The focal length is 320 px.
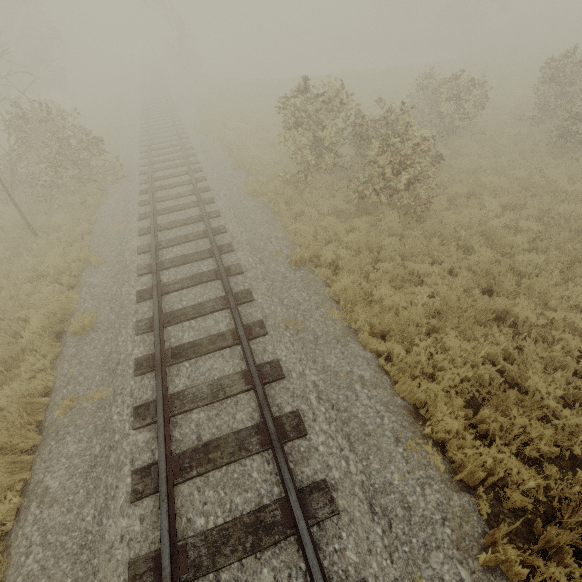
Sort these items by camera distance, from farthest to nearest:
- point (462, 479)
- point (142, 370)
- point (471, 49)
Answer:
1. point (471, 49)
2. point (142, 370)
3. point (462, 479)

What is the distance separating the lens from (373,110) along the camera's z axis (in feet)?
58.8

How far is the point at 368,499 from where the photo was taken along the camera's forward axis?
161 inches

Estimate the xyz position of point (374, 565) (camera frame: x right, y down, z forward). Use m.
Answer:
(0.93, 3.04, 3.55)

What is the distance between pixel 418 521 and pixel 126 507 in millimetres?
3724

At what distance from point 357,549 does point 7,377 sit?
22.5 ft

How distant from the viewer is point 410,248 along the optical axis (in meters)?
8.39

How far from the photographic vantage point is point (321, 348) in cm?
601

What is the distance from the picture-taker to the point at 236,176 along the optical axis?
12.6 m

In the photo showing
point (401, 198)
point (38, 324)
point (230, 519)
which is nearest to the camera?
point (230, 519)

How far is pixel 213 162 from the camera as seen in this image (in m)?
14.0

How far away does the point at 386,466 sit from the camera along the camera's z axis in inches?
174

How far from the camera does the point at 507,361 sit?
237 inches

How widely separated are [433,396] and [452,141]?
11.8 metres

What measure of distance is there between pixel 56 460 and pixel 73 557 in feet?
4.81

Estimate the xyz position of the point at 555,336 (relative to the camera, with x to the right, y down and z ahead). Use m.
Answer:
(4.91, 0.84, 6.00)

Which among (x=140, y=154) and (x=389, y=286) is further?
(x=140, y=154)

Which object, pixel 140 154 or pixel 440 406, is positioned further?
pixel 140 154

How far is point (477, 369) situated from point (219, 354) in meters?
4.73

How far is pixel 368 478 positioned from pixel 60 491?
434 cm

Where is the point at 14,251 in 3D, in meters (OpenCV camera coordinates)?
(-8.91, -1.27, 10.21)
